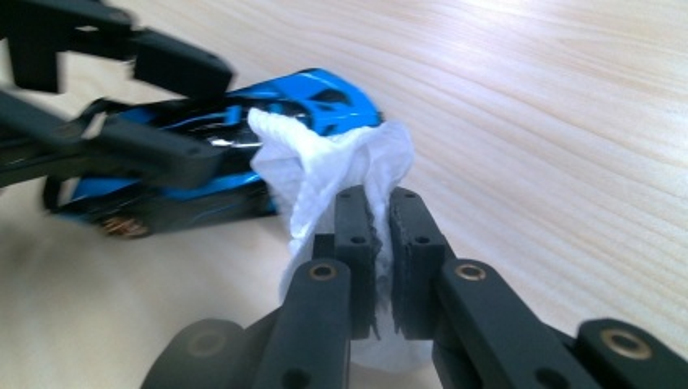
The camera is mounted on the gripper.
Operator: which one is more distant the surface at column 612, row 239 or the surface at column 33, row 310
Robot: The surface at column 33, row 310 is the more distant one.
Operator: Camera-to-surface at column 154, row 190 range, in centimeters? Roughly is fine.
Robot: The camera is 15 centimetres from the surface at column 154, row 190.
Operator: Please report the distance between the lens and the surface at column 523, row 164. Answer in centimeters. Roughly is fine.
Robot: Roughly 15 centimetres.
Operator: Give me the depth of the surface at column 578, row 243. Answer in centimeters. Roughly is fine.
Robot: 13 centimetres.
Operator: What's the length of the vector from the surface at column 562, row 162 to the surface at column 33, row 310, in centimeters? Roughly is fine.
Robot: Looks like 24 centimetres.
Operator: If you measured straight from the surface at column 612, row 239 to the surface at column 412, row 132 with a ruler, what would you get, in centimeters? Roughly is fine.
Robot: Approximately 9 centimetres.
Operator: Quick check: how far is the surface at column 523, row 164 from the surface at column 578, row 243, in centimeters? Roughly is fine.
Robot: approx 4 centimetres
